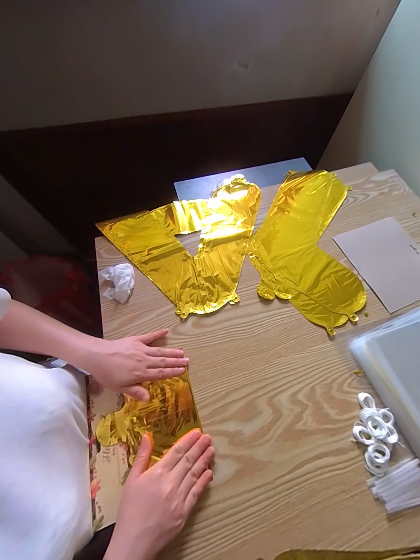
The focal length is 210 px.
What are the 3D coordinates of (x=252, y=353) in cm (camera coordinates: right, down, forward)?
(7.8, 13.4, 38.4)

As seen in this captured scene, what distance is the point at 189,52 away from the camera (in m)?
0.60

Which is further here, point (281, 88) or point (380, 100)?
point (281, 88)

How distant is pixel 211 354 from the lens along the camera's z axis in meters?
0.38

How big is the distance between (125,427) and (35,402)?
171 millimetres

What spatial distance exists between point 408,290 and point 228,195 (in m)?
0.46

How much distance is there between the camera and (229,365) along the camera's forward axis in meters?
0.38

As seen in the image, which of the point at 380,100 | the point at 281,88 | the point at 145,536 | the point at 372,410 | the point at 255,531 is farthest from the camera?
the point at 281,88

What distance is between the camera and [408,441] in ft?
1.08

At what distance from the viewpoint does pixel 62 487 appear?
20.1cm

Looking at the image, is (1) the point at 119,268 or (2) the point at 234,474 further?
(1) the point at 119,268

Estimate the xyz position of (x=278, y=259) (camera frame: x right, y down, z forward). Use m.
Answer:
(0.154, -0.045, 0.471)

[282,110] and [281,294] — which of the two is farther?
[282,110]

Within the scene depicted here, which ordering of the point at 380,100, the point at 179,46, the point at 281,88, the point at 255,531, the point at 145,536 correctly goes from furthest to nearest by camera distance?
the point at 281,88 > the point at 380,100 > the point at 179,46 > the point at 255,531 > the point at 145,536

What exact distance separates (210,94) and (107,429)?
3.481 ft

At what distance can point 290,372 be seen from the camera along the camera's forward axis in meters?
0.37

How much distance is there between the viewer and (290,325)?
0.41m

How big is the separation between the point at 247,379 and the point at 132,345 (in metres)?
0.21

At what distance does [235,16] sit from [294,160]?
41.6 centimetres

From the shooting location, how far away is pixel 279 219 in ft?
1.72

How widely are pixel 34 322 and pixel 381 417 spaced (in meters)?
0.57

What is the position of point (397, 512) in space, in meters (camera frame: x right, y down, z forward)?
(0.263, 0.328, 0.296)

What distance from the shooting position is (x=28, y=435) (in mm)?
191
